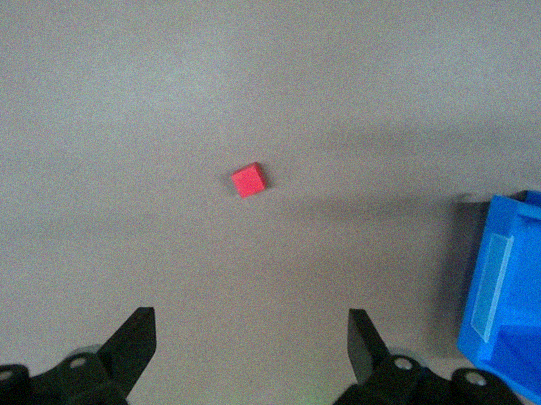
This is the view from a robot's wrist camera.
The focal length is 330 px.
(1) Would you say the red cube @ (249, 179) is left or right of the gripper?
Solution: Left
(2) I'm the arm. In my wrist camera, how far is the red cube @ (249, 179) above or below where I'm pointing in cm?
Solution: 7.4 cm up
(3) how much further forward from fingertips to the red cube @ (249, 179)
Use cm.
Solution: 27.7 cm
